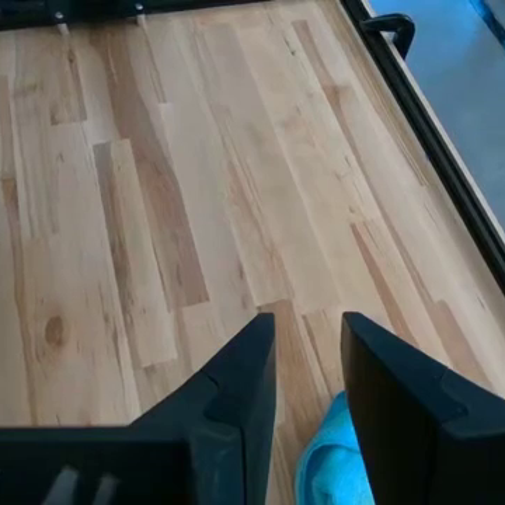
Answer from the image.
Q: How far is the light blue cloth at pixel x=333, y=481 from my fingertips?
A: 31.1 cm
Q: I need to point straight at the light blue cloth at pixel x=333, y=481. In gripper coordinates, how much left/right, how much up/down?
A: right 4.0 cm, down 24.7 cm
